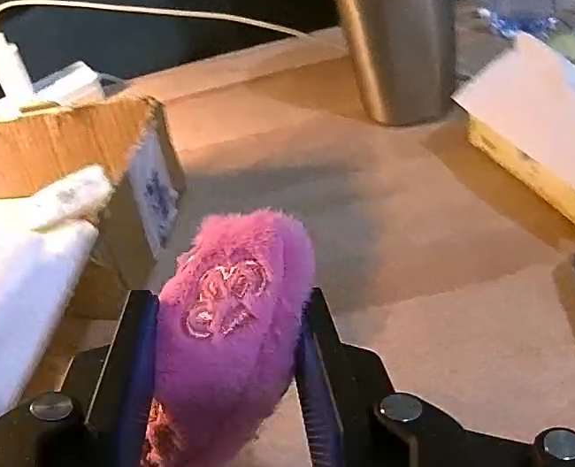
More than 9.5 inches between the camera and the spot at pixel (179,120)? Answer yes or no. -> yes
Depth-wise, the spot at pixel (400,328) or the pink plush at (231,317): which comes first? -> the pink plush at (231,317)
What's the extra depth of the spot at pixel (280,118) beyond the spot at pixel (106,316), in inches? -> 4.9 inches
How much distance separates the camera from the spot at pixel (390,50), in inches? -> 12.7 inches
